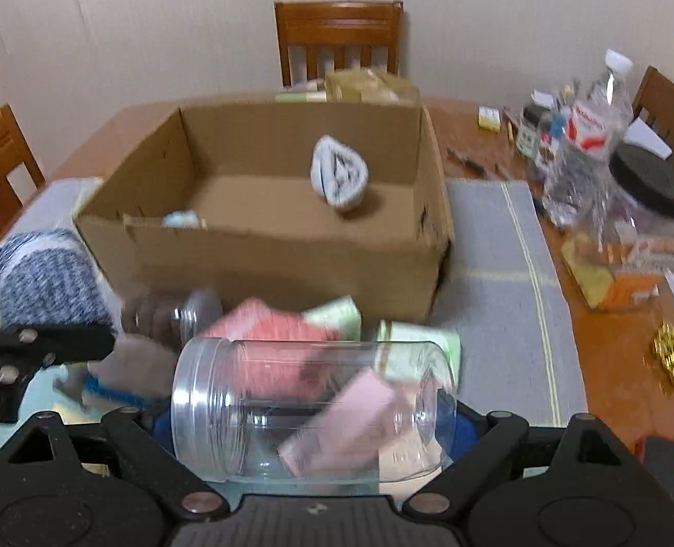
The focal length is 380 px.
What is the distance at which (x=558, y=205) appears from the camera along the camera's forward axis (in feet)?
1.357

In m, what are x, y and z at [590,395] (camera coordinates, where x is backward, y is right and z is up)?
(-0.267, 0.220, -0.099)

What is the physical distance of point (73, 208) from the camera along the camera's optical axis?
46.3 centimetres

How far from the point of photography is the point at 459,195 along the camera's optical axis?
0.445 m

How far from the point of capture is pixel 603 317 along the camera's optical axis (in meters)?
0.323

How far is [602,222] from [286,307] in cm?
31.1

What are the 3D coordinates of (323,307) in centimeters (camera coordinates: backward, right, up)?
(-29.6, -1.0, -2.6)

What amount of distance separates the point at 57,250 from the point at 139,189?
233 mm

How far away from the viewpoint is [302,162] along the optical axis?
1.478 feet

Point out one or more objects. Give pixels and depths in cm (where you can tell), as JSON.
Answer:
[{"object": "pink box", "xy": [345, 428], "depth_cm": 10.3}, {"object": "black-lidded jar", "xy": [641, 210], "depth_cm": 25.0}, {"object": "pink knitted sock", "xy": [273, 335]}, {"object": "white sock roll", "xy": [338, 177], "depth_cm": 38.6}]

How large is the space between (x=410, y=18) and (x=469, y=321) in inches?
43.36

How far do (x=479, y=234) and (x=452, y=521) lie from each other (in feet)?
1.254

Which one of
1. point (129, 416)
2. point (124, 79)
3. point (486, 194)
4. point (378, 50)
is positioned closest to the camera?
point (129, 416)

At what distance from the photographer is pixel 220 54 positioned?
1.148 meters

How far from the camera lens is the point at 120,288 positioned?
0.326 metres

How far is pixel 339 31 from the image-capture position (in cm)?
101.7

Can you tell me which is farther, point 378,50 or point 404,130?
point 378,50

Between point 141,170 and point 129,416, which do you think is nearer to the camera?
point 129,416
